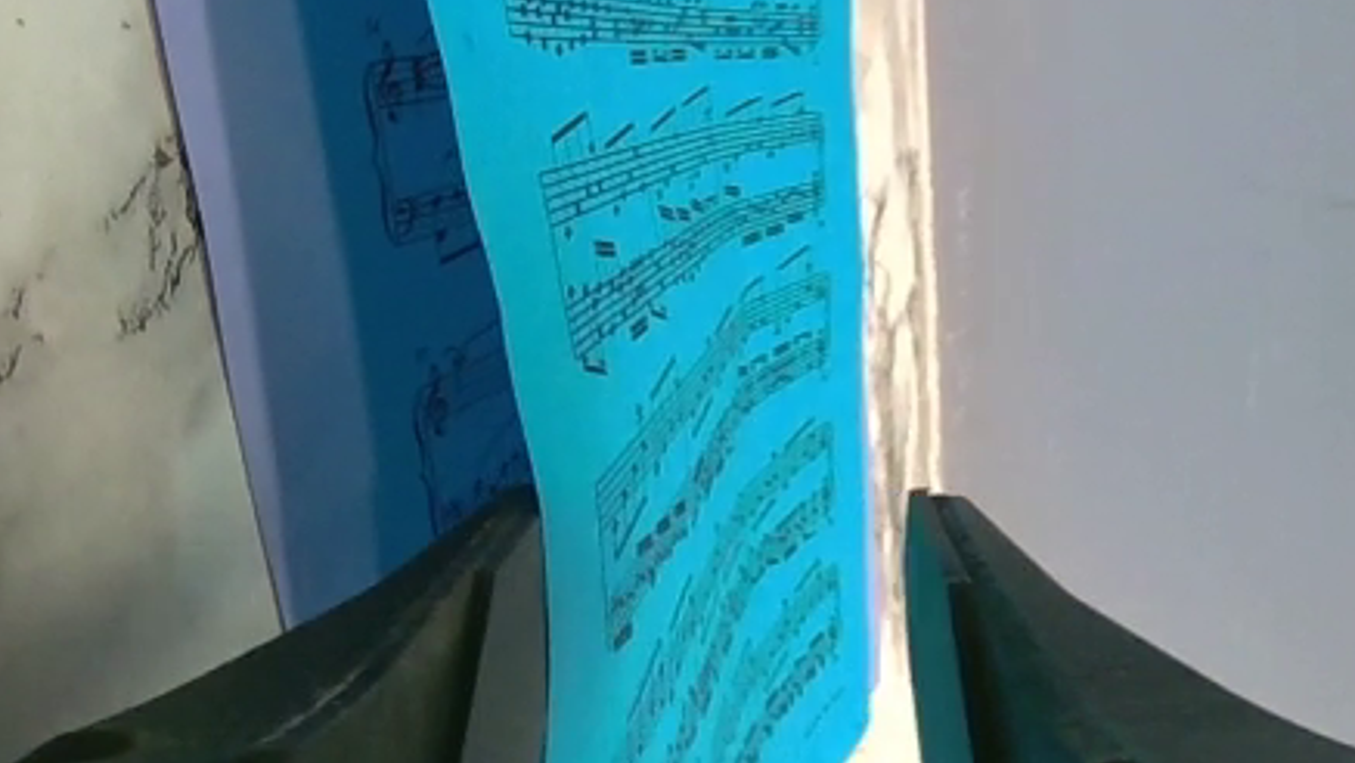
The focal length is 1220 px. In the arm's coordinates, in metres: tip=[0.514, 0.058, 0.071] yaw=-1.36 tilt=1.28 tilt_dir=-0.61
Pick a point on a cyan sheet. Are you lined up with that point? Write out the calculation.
Cyan sheet: at (652, 224)
Spot straight below the gripper: (399, 477)
Error right in the image: about 0.059 m
Error up in the image: about 0.032 m
Image right, in the arm's axes = (cos(yaw), sin(yaw)) = (cos(-1.36), sin(-1.36)) = (0.209, -0.978)
Image up, in the arm's axes = (-sin(yaw), cos(yaw)) = (0.978, 0.209)
Move = error right * image right + error up * image up = 0.059 * (0.209, -0.978) + 0.032 * (0.978, 0.209) = (0.044, -0.051) m
Target = tip + move = (0.514, 0.058) + (0.044, -0.051) = (0.558, 0.007) m
Distance to move = sqrt(0.044^2 + (-0.051)^2) = 0.067 m
Lined up (within 0.02 m)? 0.067 >= 0.02, so no
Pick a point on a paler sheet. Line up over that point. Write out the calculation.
Paler sheet: at (203, 162)
Spot straight below the gripper: (399, 477)
Error right in the image: about -0.029 m
Error up in the image: about 0.043 m
Image right, in the arm's axes = (cos(yaw), sin(yaw)) = (cos(-1.36), sin(-1.36)) = (0.209, -0.978)
Image up, in the arm's axes = (-sin(yaw), cos(yaw)) = (0.978, 0.209)
Move = error right * image right + error up * image up = -0.029 * (0.209, -0.978) + 0.043 * (0.978, 0.209) = (0.036, 0.037) m
Target = tip + move = (0.514, 0.058) + (0.036, 0.037) = (0.550, 0.095) m
Distance to move = sqrt(0.036^2 + 0.037^2) = 0.052 m
Already lined up (within 0.02 m)? 0.052 >= 0.02, so no
